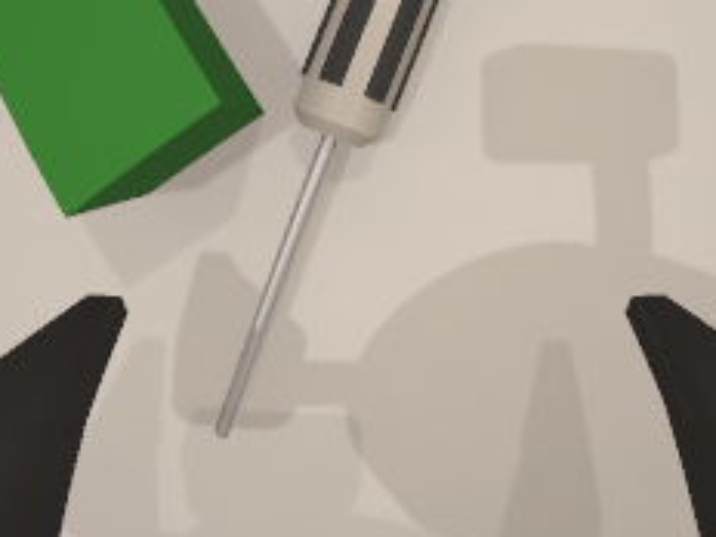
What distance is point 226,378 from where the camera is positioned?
14.0 cm

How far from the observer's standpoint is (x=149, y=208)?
0.130m

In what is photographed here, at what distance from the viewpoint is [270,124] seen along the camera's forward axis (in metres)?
0.125

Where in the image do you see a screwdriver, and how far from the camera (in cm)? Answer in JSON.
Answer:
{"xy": [378, 20], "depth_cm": 10.0}

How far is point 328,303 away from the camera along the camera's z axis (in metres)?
0.135

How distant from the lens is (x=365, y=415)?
5.58 inches

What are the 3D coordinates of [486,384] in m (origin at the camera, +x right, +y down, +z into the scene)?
(0.033, 0.031, 0.140)

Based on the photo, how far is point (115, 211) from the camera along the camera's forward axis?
0.427 feet

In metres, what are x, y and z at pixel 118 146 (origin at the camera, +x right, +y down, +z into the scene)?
(-0.041, -0.019, 0.086)

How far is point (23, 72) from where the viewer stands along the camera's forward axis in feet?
0.273

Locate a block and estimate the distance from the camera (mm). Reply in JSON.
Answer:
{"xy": [81, 10], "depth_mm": 81}

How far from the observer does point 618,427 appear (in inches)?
5.65
